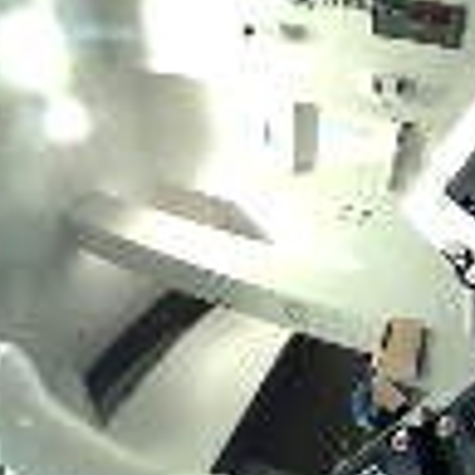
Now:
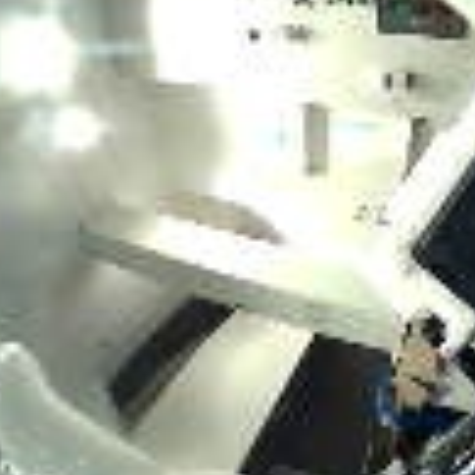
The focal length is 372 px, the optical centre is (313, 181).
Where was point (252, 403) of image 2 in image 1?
[225, 404]
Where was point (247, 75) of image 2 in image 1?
[239, 73]
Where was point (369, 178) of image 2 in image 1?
[355, 180]
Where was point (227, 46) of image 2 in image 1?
[222, 41]
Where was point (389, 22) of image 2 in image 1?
[383, 26]
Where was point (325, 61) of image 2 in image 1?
[319, 61]
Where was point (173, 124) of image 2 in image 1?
[161, 121]
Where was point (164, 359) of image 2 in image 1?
[135, 355]
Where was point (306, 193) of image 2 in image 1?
[291, 192]
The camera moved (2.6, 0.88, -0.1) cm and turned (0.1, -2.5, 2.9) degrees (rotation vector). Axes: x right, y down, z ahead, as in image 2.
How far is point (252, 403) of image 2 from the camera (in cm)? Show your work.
In image 1: (225, 404)
Lens distortion: too large to triangulate
Depth by eye ≈ 331.7 cm
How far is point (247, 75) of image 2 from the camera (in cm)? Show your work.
In image 1: (239, 73)
Lens distortion: small
Corrected for the turn = (239, 73) rotated by (-0.1, 2.5, -2.9) degrees = (250, 78)
Shift in x = 250 − 247 = 3 px, too small to triangulate
Depth by eye ≈ 314.6 cm
